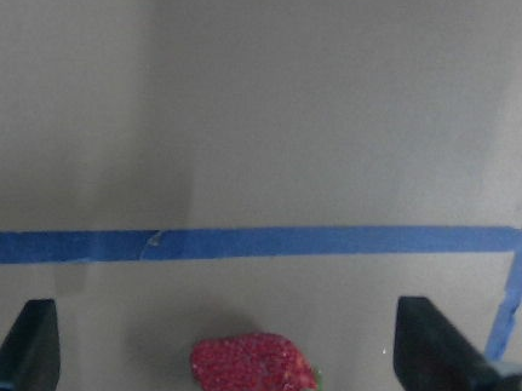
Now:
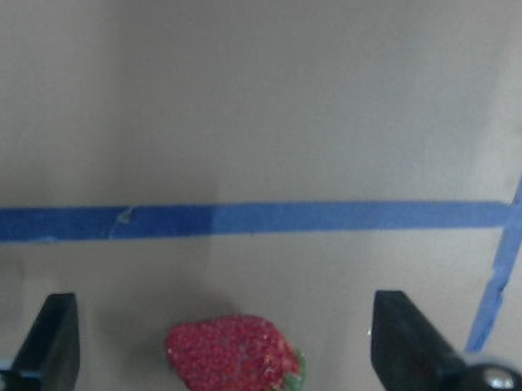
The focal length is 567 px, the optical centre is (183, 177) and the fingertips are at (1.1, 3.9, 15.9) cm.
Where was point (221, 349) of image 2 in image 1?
[242, 365]
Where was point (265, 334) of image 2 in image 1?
[285, 352]
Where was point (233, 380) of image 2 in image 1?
out of view
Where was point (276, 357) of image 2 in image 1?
[295, 374]
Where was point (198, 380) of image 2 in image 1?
out of view
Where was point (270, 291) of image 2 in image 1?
[290, 310]
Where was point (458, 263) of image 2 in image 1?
[470, 285]
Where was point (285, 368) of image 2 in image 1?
[303, 384]
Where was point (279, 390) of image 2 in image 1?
out of view
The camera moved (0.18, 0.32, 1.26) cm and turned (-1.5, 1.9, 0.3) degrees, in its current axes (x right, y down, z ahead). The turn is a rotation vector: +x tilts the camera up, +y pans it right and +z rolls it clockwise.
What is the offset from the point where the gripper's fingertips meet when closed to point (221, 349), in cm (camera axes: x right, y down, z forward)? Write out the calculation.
Same point in image 1: (242, 365)
Lens distortion: small
Corrected for the turn = (242, 365) rotated by (1.5, -1.9, -0.3) degrees = (224, 348)
Parallax in x = 224 − 221 = 3 px, too small to triangulate
Depth ≈ 15.7 cm
Right of the camera = (x − centre x) × depth / focal length = (221 − 183) × 15.7 / 567 = 1.1 cm
Down from the camera = (y − centre y) × depth / focal length = (349 − 177) × 15.7 / 567 = 4.8 cm
Offset = (right, down, depth) − fingertips = (1.1, 4.8, 15.7) − (1.1, 3.9, 15.9) = (0.0, 0.9, -0.2) cm
Between the fingers? yes
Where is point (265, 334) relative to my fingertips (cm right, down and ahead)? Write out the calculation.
Same point in image 1: (285, 352)
Lens distortion: small
Corrected for the turn = (285, 352) rotated by (1.5, -1.9, -0.3) degrees = (266, 334)
Parallax in x = 266 − 265 = 1 px, too small to triangulate
Depth ≈ 15.9 cm
Right of the camera = (x − centre x) × depth / focal length = (265 − 183) × 15.9 / 567 = 2.3 cm
Down from the camera = (y − centre y) × depth / focal length = (334 − 177) × 15.9 / 567 = 4.4 cm
Offset = (right, down, depth) − fingertips = (2.3, 4.4, 15.9) − (1.1, 3.9, 15.9) = (1.2, 0.5, 0.0) cm
Between the fingers? yes
